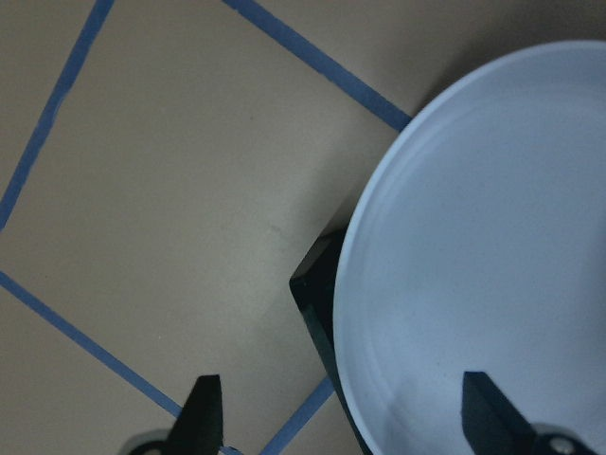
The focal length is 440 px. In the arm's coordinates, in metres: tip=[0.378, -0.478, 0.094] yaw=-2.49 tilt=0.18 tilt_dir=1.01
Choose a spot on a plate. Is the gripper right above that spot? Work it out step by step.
Plate: at (472, 264)
Where the gripper would land: (339, 386)
Error right in the picture ≈ 0.056 m
Error up in the picture ≈ 0.030 m
Picture right, in the arm's axes = (cos(yaw), sin(yaw)) = (cos(-2.49), sin(-2.49)) = (-0.795, -0.606)
Picture up, in the arm's axes = (-sin(yaw), cos(yaw)) = (0.606, -0.795)
Move = error right × picture right + error up × picture up = 0.056 × (-0.795, -0.606) + 0.030 × (0.606, -0.795) = (-0.026, -0.058) m
Goal = tip + move = (0.378, -0.478) + (-0.026, -0.058) = (0.352, -0.536) m
Length of the move = √((-0.026)² + (-0.058)²) = 0.064 m
Lined up (within 0.02 m)? 0.064 ≥ 0.02, so no
